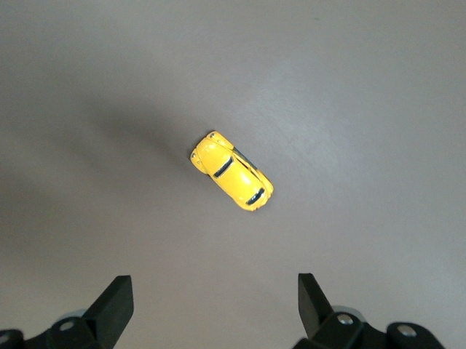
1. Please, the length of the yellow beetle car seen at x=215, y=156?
The longest measurement of the yellow beetle car seen at x=215, y=156 is around 97 millimeters.
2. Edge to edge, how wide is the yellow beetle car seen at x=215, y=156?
The yellow beetle car seen at x=215, y=156 has a width of 41 millimeters.
